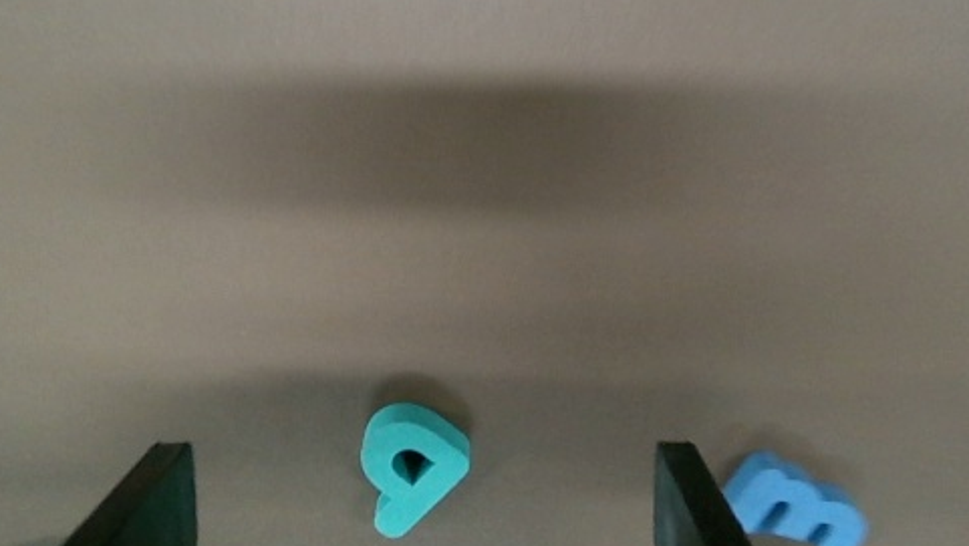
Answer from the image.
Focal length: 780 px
Input: Is the teal letter at x=411, y=464 within 43 mm of the gripper's line of approach?
Output: yes
Input: Project the fingertip-to-teal letter at x=411, y=464 vector onto the approach axis: how long is it? Answer in a sentence.
Output: Along the gripper's pointing direction, the teal letter at x=411, y=464 lies ahead of the fingertips by 33 mm.
